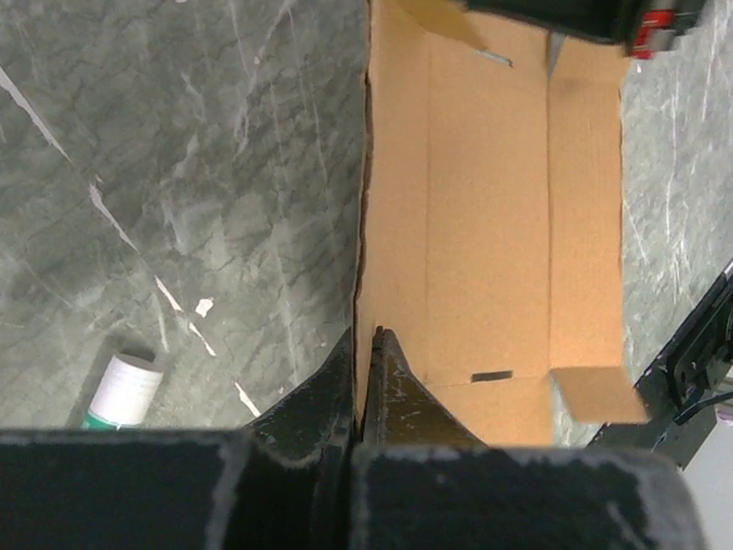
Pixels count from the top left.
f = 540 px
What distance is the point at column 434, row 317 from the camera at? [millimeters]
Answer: 293 millimeters
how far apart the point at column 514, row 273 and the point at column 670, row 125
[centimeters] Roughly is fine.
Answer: 20 centimeters
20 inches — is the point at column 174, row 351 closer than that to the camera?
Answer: yes
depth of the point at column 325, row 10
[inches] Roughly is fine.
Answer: 10 inches
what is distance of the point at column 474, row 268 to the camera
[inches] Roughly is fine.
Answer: 12 inches
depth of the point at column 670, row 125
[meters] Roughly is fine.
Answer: 0.40 meters
